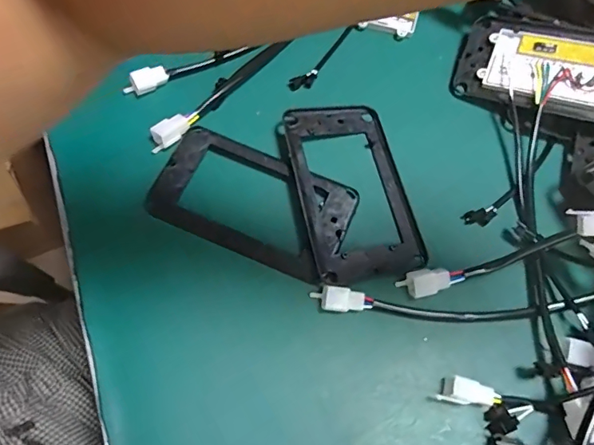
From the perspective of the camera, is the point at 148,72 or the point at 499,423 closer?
the point at 499,423

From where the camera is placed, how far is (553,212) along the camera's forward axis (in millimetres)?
383

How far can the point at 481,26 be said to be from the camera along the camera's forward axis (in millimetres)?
445

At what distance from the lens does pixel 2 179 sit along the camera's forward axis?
2.559ft

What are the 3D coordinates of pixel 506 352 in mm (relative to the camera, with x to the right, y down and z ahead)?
(152, 95, 334)

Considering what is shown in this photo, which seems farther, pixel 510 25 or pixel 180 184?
pixel 510 25

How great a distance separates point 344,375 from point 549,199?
22.9cm

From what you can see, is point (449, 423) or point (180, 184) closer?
point (449, 423)

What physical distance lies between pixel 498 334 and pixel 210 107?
11.68 inches

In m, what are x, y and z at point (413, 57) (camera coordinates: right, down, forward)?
(0.114, -0.160, 0.448)

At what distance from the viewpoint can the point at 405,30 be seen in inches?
17.99

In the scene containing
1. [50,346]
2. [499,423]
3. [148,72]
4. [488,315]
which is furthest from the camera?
[50,346]

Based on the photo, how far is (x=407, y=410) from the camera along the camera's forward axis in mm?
317

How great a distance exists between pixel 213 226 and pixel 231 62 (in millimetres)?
168

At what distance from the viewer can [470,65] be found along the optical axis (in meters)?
0.436

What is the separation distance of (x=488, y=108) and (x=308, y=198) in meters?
0.201

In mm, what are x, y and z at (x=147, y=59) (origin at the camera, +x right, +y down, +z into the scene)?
(-130, -141, 399)

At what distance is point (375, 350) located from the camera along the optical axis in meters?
0.331

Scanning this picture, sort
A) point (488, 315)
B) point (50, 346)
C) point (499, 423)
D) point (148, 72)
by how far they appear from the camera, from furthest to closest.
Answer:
point (50, 346) → point (148, 72) → point (488, 315) → point (499, 423)

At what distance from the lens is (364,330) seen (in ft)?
1.099

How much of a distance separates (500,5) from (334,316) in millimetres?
349

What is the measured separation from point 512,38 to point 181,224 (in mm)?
346

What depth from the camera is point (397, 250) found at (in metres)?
0.358
